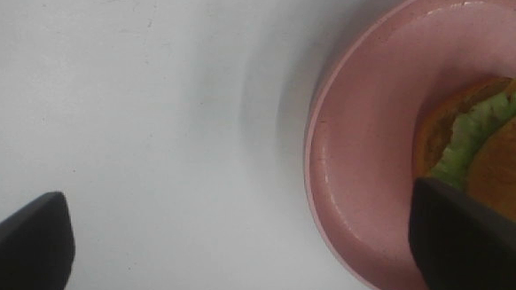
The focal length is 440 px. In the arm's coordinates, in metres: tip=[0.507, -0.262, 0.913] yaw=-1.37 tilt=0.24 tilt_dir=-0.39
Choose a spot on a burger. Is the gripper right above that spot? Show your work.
Burger: pixel (472, 135)
Where the gripper would land: (194, 109)
Error right in the image ≈ 0.142 m
Error up in the image ≈ -0.005 m
Image right, in the arm's axes = (cos(yaw), sin(yaw)) = (cos(-1.37), sin(-1.37)) = (0.199, -0.980)
Image up, in the arm's axes = (-sin(yaw), cos(yaw)) = (0.980, 0.199)
Move = error right × image right + error up × image up = 0.142 × (0.199, -0.980) + (-0.005) × (0.980, 0.199) = (0.023, -0.140) m
Goal = tip + move = (0.507, -0.262) + (0.023, -0.140) = (0.530, -0.402) m
Distance to move = √(0.023² + (-0.140)²) = 0.142 m
Lined up (within 0.02 m)? 0.142 ≥ 0.02, so no
